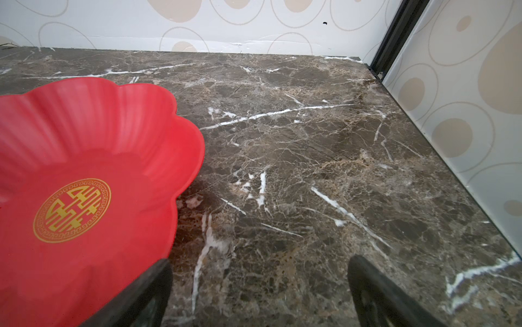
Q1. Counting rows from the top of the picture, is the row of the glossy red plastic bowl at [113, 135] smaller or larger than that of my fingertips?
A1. The row number is smaller for the glossy red plastic bowl at [113, 135].

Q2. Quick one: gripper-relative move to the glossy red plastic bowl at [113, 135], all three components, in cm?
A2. 17.3 centimeters to the left, 1.9 centimeters up and 13.9 centimeters forward in the gripper frame.

